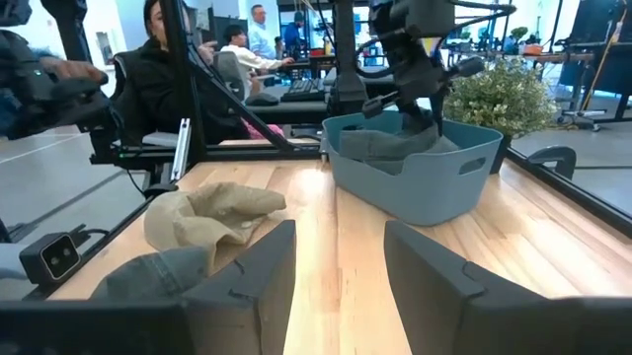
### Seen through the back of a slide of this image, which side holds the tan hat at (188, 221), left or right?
right

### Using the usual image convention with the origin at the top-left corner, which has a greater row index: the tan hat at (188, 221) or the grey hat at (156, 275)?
the grey hat

